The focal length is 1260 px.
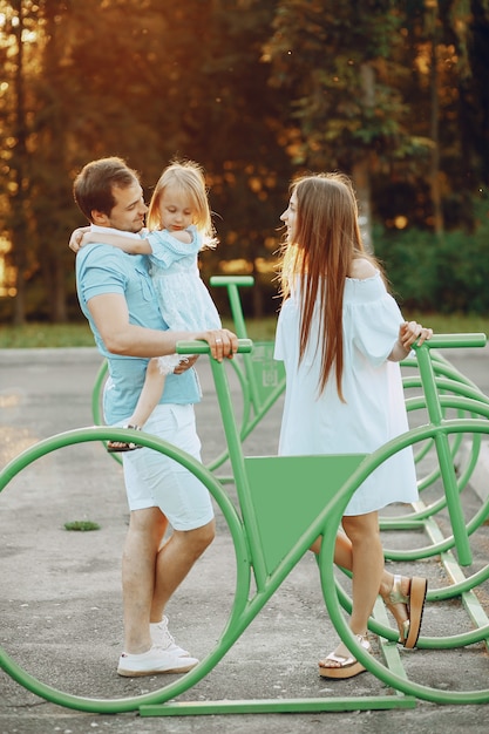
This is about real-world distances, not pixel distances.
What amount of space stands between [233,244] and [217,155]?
2.24 meters

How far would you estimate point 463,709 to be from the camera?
3.81 meters

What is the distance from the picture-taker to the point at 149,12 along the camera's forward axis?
2630cm

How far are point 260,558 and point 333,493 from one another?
0.95ft

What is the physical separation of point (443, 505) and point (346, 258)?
2512 millimetres

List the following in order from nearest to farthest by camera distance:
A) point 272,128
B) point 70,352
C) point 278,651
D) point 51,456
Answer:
point 278,651
point 51,456
point 70,352
point 272,128

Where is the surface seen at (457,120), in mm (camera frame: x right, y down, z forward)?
(4649, -5377, 27453)

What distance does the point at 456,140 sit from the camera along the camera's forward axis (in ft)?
93.8

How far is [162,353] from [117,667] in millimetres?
1130

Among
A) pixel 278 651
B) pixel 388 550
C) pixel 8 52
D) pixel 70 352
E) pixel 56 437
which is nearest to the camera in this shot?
pixel 56 437

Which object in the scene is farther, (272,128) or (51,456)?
(272,128)

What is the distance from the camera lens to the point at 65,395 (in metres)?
11.9

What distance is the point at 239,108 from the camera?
2897cm

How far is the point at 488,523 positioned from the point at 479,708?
8.97 ft

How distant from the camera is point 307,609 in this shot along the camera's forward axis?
497 cm

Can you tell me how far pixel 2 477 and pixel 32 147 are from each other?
23.2 meters

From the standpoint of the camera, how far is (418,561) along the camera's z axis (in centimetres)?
574

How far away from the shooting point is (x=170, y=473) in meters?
3.96

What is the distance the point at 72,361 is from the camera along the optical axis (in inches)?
589

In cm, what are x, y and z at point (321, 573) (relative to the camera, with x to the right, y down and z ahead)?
(23, 61, 370)

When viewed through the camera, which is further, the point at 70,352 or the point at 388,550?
the point at 70,352

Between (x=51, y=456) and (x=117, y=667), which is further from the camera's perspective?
(x=51, y=456)

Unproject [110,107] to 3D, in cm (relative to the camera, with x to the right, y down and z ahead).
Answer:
(-278, -540, 2622)
